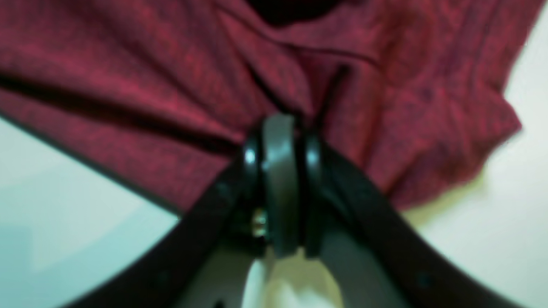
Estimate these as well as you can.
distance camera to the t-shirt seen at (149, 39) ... 0.110 m
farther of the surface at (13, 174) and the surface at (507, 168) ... the surface at (507, 168)
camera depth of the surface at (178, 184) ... 0.111 m
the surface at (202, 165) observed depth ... 0.111 m
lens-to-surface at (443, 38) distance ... 0.130 m
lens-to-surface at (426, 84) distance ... 0.125 m
